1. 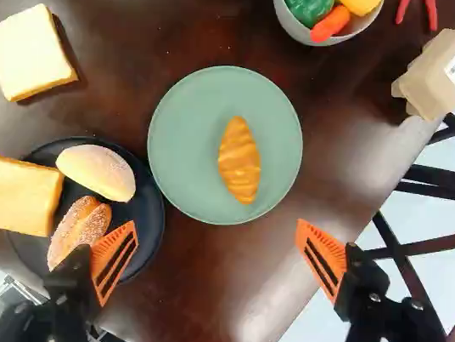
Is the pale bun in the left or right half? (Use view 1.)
Left
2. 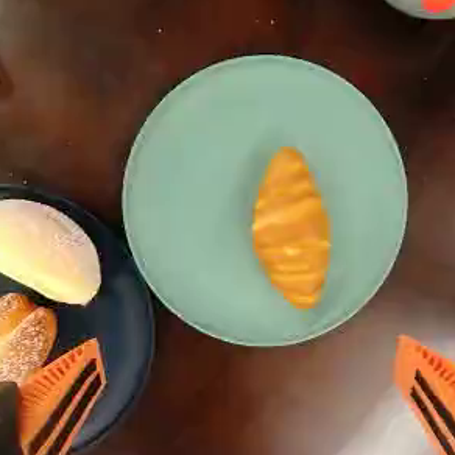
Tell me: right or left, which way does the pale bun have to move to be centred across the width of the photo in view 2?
Right
